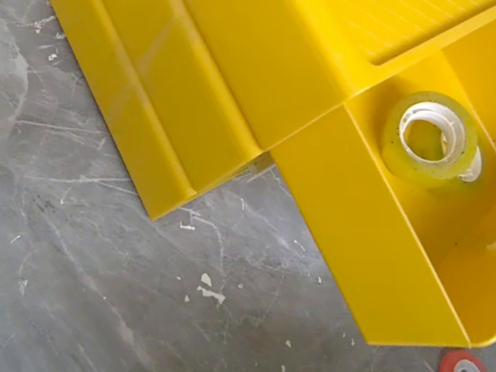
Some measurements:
- To grasp the yellowish tape roll at pixel (437, 161), what opening width is needed? Answer in mm.
- about 51 millimeters
- How far is the yellowish tape roll at pixel (437, 161) from me, looking through this camera? Answer in mm.
- about 285 millimeters
